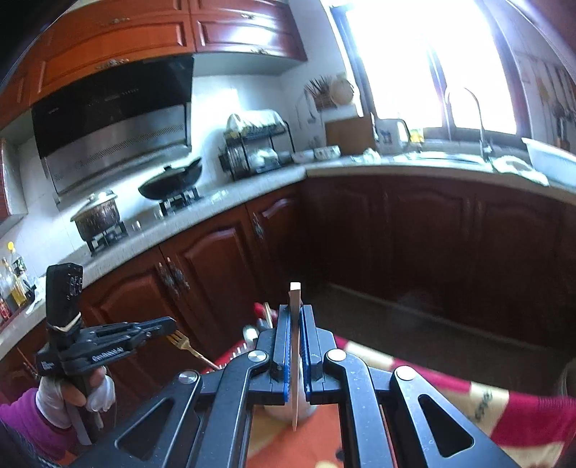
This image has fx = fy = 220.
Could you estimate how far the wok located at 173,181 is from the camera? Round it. 80 centimetres.
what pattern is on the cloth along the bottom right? wide magenta and cream bands
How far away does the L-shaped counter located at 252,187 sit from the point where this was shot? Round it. 89 centimetres.
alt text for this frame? A wrist-camera view of a kitchen with dark wood cabinets, with black gripper jaws at the bottom and a second handheld gripper holding a fork at the left.
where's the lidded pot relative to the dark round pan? The lidded pot is to the left of the pan, on the nearer burner.
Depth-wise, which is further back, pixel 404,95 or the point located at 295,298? Pixel 404,95.
